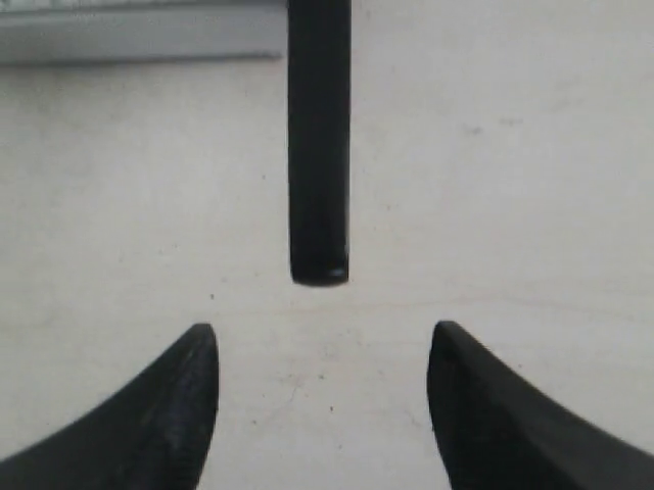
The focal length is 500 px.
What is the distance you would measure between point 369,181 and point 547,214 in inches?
3.03

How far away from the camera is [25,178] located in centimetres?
23.7

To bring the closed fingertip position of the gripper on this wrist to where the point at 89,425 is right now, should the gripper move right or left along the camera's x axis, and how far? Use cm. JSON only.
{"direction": "left", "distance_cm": 3.4}

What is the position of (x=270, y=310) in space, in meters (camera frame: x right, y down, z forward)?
(-0.024, 0.038, 0.219)

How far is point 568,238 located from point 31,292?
23.7 centimetres

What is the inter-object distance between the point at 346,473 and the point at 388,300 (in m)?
0.07

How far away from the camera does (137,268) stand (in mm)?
227

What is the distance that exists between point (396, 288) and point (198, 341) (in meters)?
0.13

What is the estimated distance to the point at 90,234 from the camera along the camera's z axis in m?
0.23

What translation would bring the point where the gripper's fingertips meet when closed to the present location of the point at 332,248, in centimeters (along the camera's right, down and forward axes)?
(0.3, -2.4, 2.8)

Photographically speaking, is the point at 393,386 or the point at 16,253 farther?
the point at 16,253

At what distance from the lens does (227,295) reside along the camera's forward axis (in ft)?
0.73

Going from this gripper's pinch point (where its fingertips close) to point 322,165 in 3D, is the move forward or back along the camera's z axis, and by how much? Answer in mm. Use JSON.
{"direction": "forward", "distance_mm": 25}

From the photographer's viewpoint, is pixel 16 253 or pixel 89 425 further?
pixel 16 253

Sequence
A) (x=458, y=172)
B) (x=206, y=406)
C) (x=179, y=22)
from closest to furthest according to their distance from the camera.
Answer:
(x=206, y=406), (x=179, y=22), (x=458, y=172)

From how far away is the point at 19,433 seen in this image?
219 mm

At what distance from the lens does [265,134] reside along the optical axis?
9.09 inches

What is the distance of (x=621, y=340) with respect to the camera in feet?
0.68

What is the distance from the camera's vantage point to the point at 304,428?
0.689 ft

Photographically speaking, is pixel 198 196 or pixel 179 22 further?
pixel 198 196

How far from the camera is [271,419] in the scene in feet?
0.69

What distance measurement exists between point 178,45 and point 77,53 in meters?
0.05

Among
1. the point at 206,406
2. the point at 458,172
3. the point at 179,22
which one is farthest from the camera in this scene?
the point at 458,172

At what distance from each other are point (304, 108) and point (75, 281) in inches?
5.83

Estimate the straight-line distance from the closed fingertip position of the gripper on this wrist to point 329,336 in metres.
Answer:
0.10

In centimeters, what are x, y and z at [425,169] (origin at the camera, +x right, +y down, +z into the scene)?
(4.4, -2.3, 22.3)

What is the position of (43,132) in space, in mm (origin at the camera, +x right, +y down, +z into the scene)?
(-133, -43, 239)
